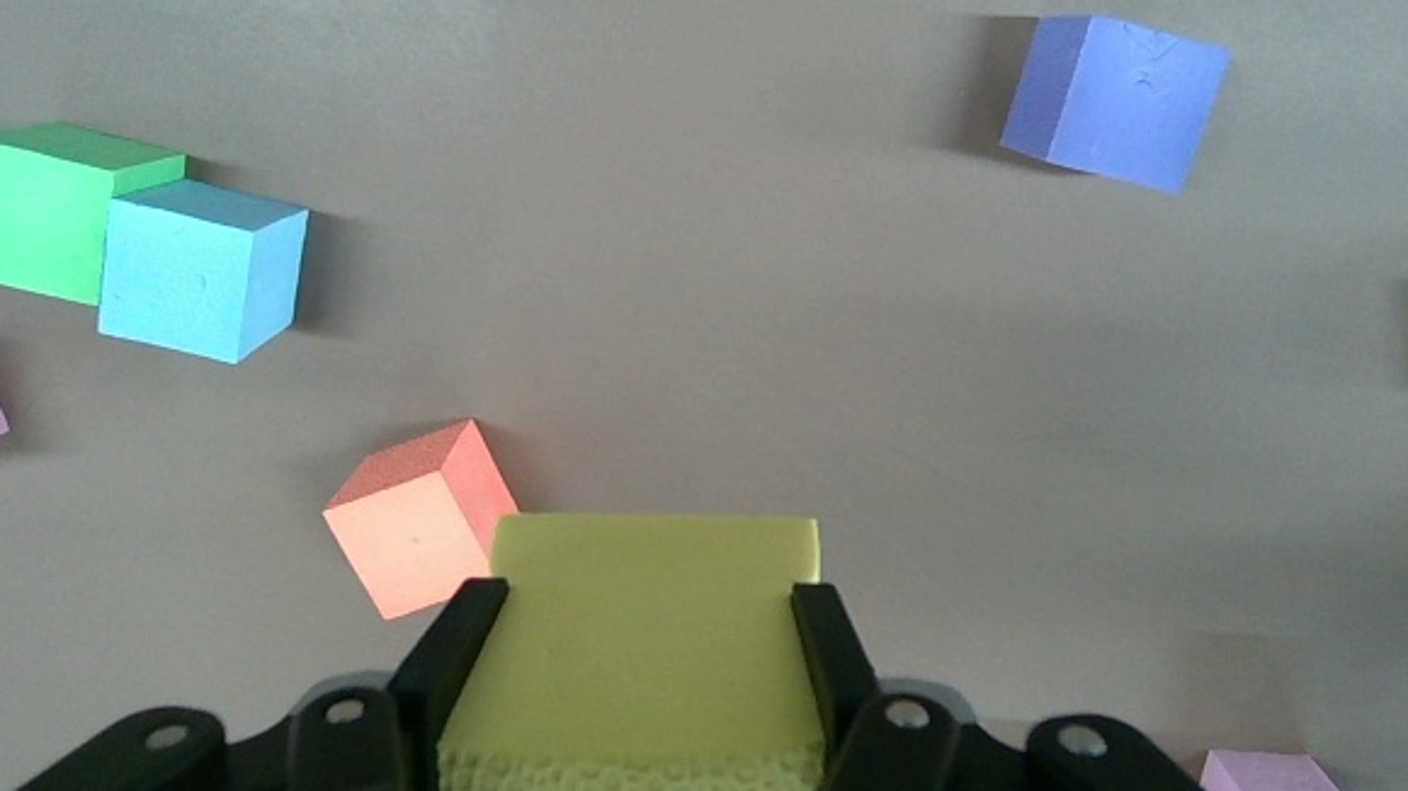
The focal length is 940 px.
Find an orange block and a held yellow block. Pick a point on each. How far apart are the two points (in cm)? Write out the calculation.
Orange block: at (421, 515), depth ≈ 42.3 cm
Held yellow block: at (651, 649), depth ≈ 14.7 cm
Difference in the image plane ≈ 12.6 cm
Depth difference = 42.3 − 14.7 = 27.6 cm
Total distance = √(difference in the image plane² + depth difference²) = √(12.6² + 27.6²) = 30.3 cm
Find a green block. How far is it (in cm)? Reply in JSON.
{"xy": [44, 207], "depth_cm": 38.2}
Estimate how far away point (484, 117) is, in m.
0.435
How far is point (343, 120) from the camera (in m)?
0.433
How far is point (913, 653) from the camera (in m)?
0.518
